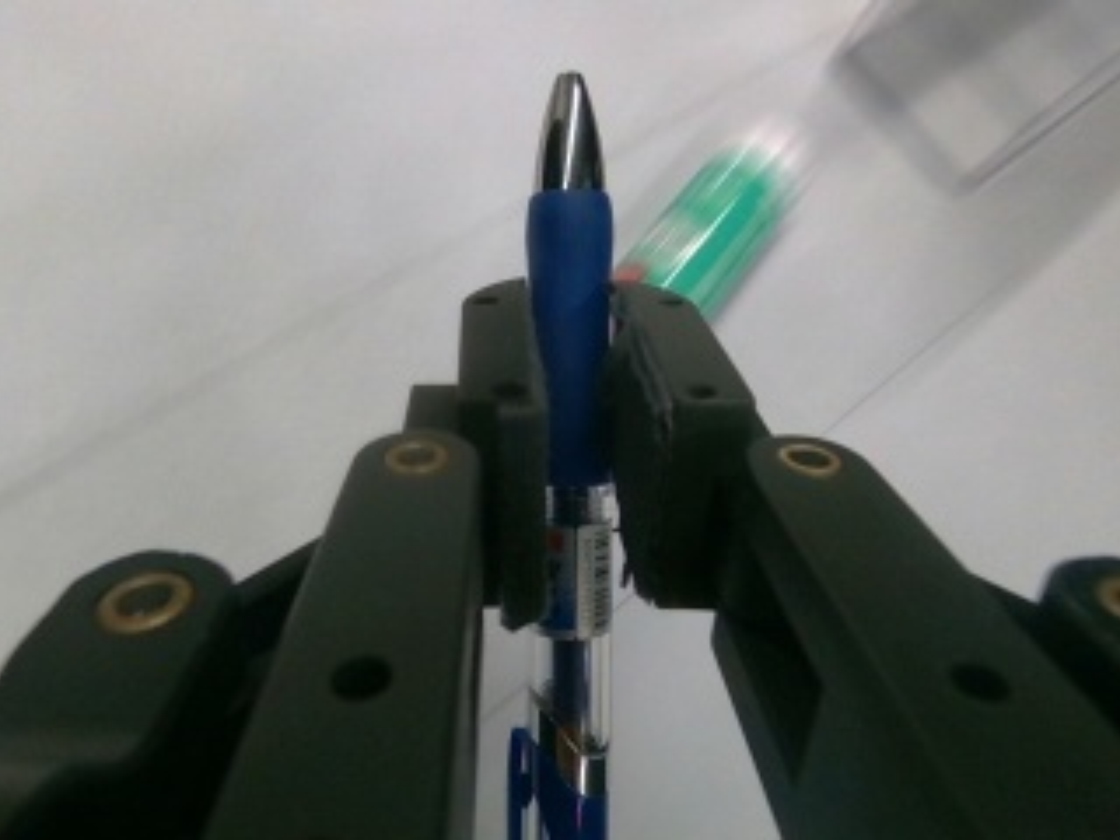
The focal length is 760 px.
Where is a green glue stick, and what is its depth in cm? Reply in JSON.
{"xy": [701, 246], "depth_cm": 17.2}
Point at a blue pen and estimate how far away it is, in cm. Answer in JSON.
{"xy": [572, 274], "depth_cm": 10.8}
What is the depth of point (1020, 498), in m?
0.195
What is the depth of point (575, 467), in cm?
10.8
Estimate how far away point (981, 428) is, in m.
0.200
